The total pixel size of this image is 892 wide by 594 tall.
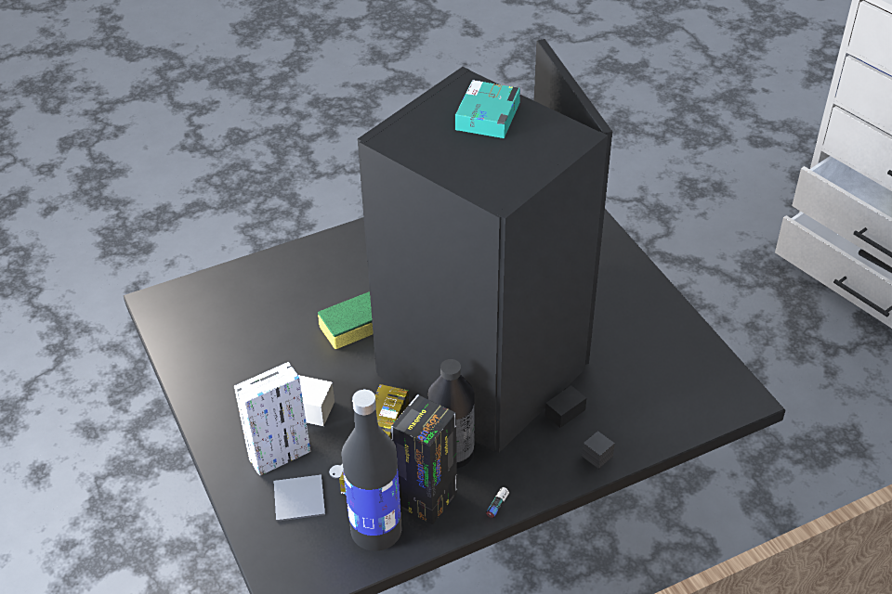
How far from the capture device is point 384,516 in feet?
5.747

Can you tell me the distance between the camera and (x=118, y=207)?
3385 millimetres

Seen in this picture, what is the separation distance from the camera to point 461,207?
1.631 metres

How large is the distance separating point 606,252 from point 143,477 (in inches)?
46.42

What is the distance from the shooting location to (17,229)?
3.325 meters

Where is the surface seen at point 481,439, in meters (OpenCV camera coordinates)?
(0.056, 0.225, 1.938)

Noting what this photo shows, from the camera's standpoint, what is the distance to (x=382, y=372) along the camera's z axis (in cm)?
203.4

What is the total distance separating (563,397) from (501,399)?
16.5cm

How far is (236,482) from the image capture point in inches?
74.74

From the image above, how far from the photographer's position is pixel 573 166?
167.1 centimetres

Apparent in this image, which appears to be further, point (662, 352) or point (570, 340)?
point (662, 352)

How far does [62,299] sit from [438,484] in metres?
1.674

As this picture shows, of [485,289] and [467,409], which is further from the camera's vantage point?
[467,409]

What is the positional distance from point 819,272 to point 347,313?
1.491 m

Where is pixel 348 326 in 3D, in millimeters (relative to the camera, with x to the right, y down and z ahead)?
(-164, 49, 2081)

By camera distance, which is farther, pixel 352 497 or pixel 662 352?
pixel 662 352

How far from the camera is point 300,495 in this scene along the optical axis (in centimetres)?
187.4
